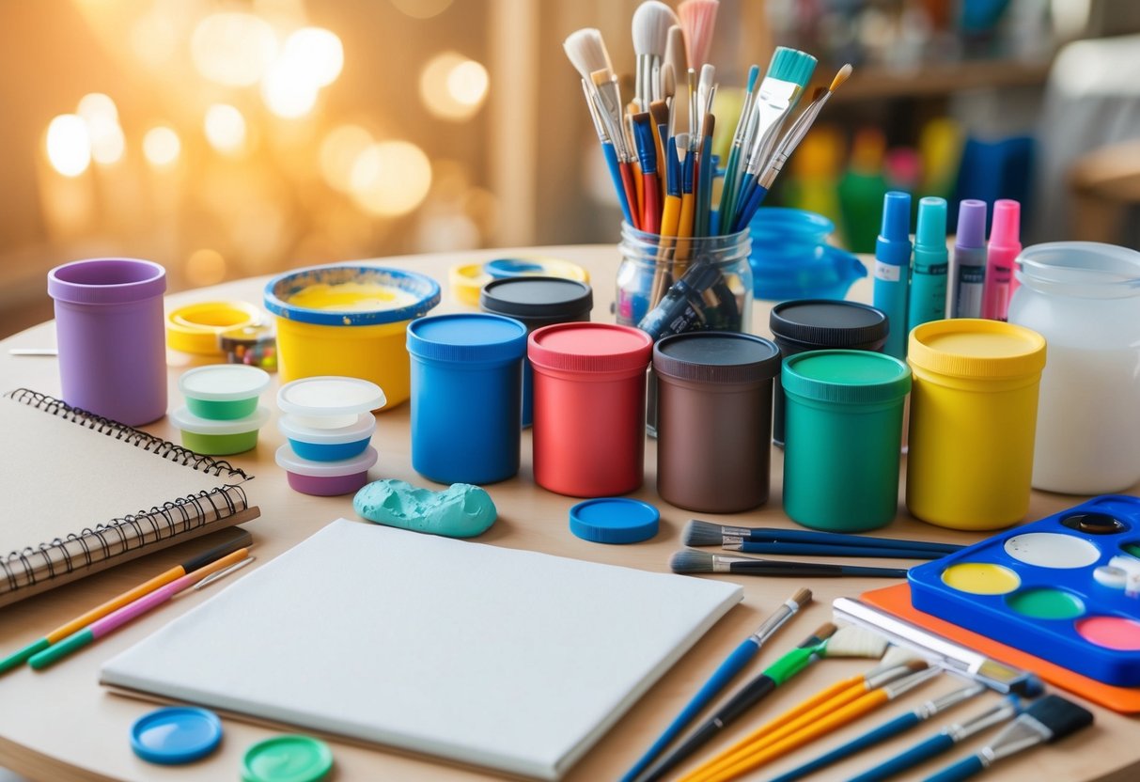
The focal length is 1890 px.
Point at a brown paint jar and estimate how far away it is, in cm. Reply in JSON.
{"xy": [715, 418], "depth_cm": 92.4}
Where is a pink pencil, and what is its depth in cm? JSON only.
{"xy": [130, 611], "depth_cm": 83.2}
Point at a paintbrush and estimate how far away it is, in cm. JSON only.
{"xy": [797, 535], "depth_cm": 90.2}
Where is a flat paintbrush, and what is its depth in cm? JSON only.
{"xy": [772, 567], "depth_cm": 87.7}
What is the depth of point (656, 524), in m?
0.913
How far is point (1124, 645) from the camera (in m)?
0.789
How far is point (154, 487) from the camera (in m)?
0.915
